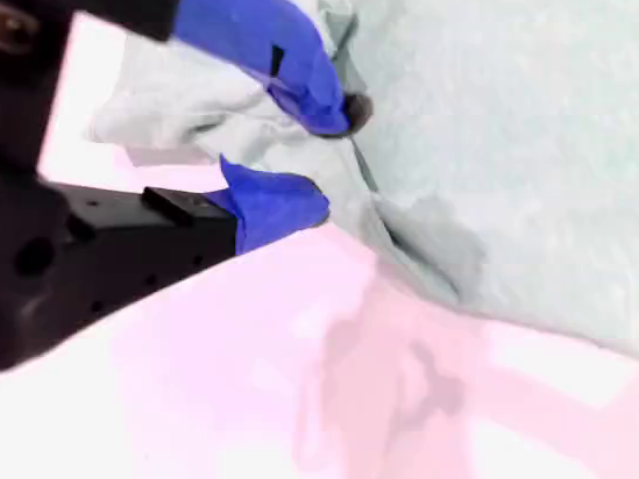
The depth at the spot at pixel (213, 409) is twenty-one centimetres.
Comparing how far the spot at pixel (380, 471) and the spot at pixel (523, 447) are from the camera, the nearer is the spot at pixel (523, 447).
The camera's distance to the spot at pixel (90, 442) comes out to twenty-five centimetres.
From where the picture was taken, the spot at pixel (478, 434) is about thirteen centimetres away.
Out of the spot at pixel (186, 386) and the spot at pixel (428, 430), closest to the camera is the spot at pixel (428, 430).
